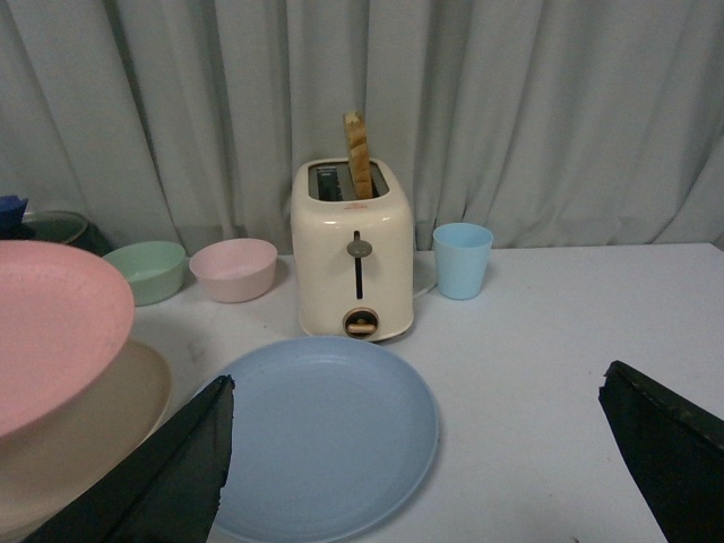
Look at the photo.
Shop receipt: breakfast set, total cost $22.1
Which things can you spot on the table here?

There's a toaster with a piece of bread in it, a cup, some plates and a few bowls.

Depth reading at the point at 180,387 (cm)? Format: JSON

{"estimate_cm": 46.4}

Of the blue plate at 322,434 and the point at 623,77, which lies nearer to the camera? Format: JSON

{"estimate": "blue plate at 322,434"}

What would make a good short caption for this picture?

Tabletop with kitchenware and bread

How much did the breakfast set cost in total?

The breakfast set cost $22.1 in total.

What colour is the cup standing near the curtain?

Light blue

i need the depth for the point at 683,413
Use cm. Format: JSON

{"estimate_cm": 7.9}

